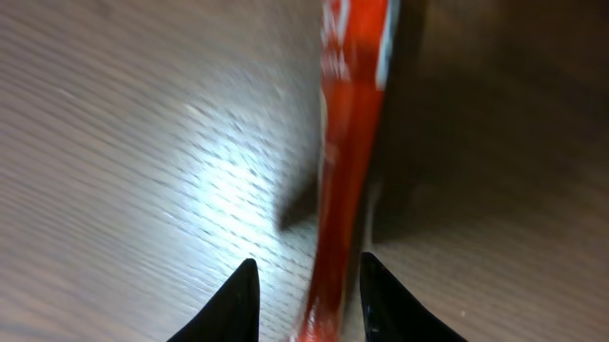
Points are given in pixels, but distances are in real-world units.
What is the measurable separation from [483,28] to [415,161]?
39 millimetres

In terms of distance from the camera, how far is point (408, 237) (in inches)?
4.06

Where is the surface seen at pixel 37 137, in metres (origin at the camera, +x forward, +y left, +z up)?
(0.108, 0.094, 0.011)

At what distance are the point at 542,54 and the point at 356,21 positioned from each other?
0.163 feet

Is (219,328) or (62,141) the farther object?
(62,141)

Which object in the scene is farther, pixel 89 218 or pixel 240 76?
pixel 89 218

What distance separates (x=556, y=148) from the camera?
0.287ft

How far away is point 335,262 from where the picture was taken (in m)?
0.106

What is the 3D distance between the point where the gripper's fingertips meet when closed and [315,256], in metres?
0.016

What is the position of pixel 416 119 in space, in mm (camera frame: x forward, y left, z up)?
(90, -33, 15)

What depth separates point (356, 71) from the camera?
0.084 metres

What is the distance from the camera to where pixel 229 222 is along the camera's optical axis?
110 mm

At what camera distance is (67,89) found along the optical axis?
10.1 cm

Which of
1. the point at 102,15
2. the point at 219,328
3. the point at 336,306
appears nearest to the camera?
the point at 219,328

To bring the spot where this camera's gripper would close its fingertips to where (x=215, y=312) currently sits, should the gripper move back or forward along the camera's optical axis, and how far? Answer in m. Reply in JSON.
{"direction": "back", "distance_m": 0.027}

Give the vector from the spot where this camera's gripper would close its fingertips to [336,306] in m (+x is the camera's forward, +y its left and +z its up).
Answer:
(0.018, -0.013, -0.016)

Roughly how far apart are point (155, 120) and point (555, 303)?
0.148 metres

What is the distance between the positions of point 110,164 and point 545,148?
0.139m

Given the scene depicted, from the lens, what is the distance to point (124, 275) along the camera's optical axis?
126 mm

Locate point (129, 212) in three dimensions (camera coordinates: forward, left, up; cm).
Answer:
(11.4, 6.4, -1.6)

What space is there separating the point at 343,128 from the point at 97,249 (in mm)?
109

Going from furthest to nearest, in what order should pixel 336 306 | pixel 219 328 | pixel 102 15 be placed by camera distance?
pixel 336 306 > pixel 102 15 > pixel 219 328

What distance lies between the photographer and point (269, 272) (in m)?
0.116

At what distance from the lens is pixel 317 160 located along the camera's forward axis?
98 mm

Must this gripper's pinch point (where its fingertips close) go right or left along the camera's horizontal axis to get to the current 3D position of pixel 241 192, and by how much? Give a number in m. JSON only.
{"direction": "left", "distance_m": 0.020}

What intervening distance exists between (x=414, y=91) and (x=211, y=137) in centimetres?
6.3

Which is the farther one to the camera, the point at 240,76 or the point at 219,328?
the point at 240,76
